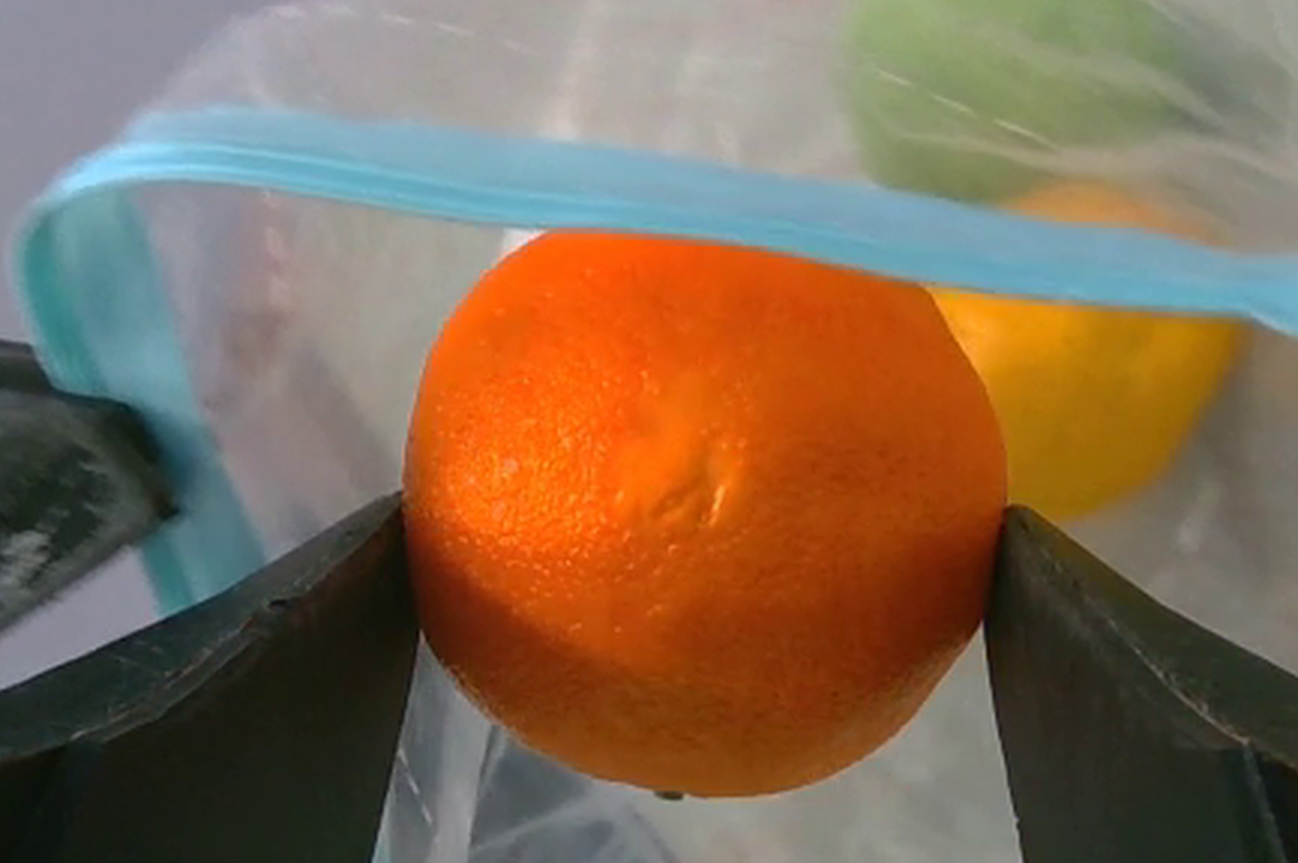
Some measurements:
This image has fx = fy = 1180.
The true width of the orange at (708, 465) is 7cm.
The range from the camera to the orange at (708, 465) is 12cm.
